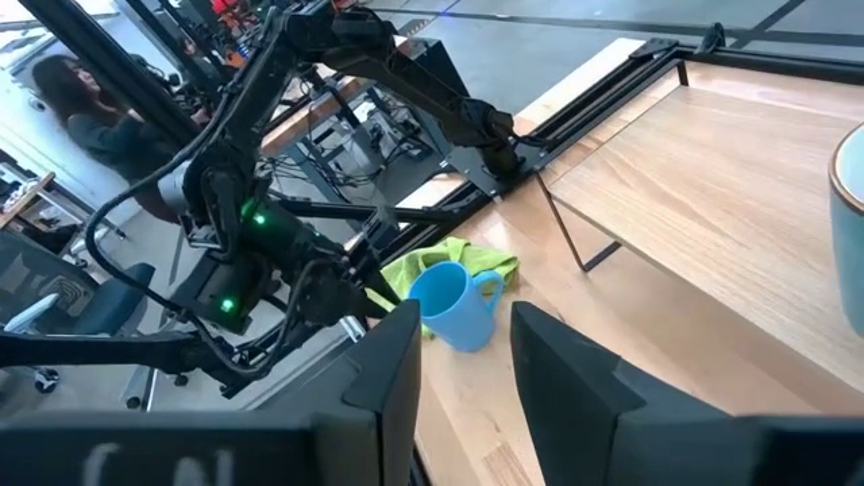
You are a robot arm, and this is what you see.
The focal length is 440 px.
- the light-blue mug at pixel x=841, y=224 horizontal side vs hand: right
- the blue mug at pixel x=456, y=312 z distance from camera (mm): 524
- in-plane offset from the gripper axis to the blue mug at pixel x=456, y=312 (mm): 18 to the right / 208 down
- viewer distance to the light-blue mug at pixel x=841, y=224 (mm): 209
